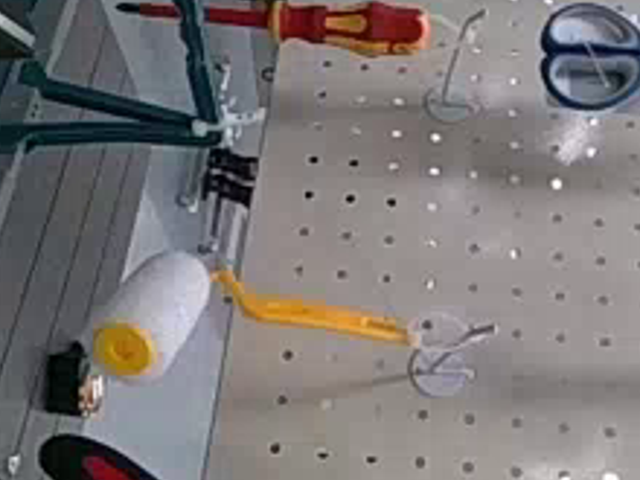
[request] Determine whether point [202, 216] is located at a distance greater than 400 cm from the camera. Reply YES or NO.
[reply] NO
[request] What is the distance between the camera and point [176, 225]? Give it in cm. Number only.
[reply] 177.8
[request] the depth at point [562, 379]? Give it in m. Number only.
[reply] 0.386
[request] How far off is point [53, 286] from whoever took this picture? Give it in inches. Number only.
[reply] 29.1
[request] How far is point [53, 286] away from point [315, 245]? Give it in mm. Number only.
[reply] 440
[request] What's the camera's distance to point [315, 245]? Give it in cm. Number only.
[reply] 42.8
